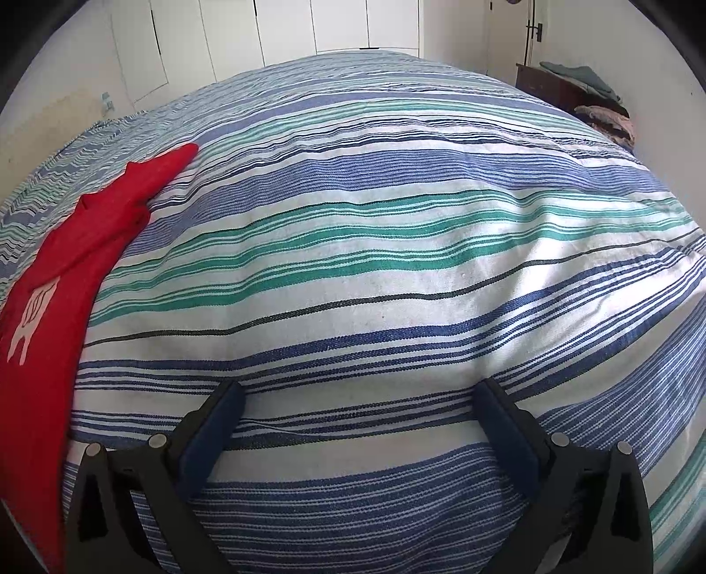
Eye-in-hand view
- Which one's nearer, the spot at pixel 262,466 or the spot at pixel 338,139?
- The spot at pixel 262,466 is closer to the camera.
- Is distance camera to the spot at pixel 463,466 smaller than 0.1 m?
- yes
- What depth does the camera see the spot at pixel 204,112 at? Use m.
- 0.416 m, roughly.
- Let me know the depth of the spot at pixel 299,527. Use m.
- Depth: 0.062 m.
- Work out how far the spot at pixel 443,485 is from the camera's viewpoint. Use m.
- Its depth is about 0.068 m.
